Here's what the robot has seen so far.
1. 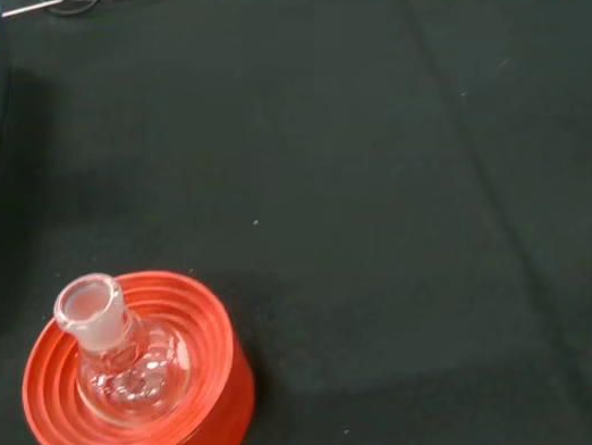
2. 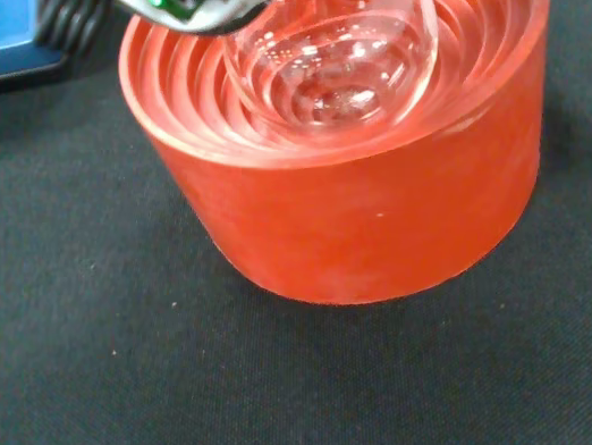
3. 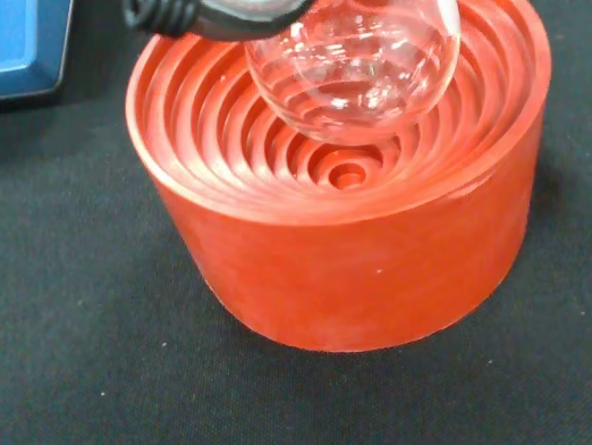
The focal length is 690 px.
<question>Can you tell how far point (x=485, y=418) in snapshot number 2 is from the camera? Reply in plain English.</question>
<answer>Its depth is about 14.1 cm.</answer>
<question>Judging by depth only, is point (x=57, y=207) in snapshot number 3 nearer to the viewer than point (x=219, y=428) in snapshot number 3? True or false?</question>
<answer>false</answer>
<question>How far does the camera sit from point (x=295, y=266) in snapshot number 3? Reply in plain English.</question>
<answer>Approximately 14.1 cm.</answer>
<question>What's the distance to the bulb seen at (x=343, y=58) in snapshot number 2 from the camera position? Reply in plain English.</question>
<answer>I'd say 15.1 cm.</answer>
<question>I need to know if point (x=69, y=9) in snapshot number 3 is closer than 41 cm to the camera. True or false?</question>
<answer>true</answer>
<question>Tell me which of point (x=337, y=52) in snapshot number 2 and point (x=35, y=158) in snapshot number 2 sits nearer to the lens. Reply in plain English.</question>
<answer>Point (x=337, y=52) in snapshot number 2, it seems.</answer>
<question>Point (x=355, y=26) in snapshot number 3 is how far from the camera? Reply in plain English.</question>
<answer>Approximately 14.5 cm.</answer>
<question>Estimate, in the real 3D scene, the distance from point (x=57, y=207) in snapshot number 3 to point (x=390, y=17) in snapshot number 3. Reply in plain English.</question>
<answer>Roughly 12.0 cm.</answer>
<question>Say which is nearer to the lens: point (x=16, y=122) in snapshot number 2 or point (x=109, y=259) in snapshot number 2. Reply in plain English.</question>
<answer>It's point (x=109, y=259) in snapshot number 2.</answer>
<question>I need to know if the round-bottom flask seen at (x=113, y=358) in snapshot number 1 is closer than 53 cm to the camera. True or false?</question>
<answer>true</answer>
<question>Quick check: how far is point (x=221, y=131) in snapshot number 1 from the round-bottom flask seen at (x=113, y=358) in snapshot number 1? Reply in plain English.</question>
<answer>About 20.7 cm apart.</answer>
